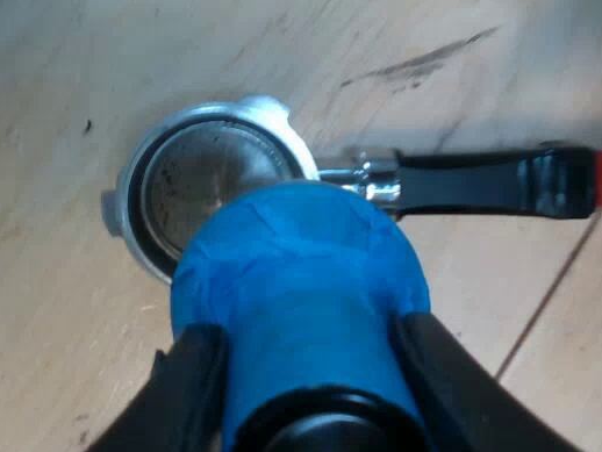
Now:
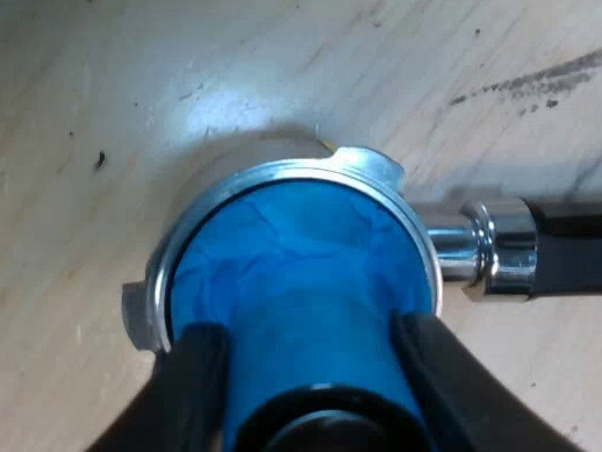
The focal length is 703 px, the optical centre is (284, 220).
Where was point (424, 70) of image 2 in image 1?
[320, 62]
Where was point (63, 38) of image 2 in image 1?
[61, 42]
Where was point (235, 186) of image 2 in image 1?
[178, 121]
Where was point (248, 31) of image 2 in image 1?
[191, 36]
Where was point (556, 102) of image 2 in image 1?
[418, 84]
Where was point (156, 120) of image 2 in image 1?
[127, 98]
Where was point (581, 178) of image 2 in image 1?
[443, 139]
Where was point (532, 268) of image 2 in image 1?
[397, 193]
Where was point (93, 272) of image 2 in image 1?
[84, 209]
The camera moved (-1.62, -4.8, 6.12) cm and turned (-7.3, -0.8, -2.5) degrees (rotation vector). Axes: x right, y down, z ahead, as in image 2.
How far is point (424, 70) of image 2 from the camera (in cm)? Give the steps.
In image 1: (320, 62)
Lens distortion: small
With the camera's turn undone = (320, 62) rotated by (7.3, 0.8, 2.5) degrees = (341, -34)
Disparity in y = -34 − 70 = -104 px
Pixels from centre = -34 − 220 = -254 px
Depth = (focal length × move down − pixels from centre × move ahead) / disparity = (703 × (-4.8) − (-254) × 6.12) / (-104) = (-3374.4 − (-1554.48)) / (-104) = -1819.92 / (-104) = 17.5 cm
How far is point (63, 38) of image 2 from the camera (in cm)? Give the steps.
In image 1: (61, 42)
Lens distortion: small
With the camera's turn undone = (61, 42) rotated by (7.3, 0.8, 2.5) degrees = (73, -66)
Disparity in y = -66 − 38 = -104 px
Pixels from centre = -66 − 220 = -286 px
Depth = (focal length × move down − pixels from centre × move ahead) / disparity = (703 × (-4.8) − (-286) × 6.12) / (-104) = (-3374.4 − (-1750.32)) / (-104) = -1624.08 / (-104) = 15.6 cm
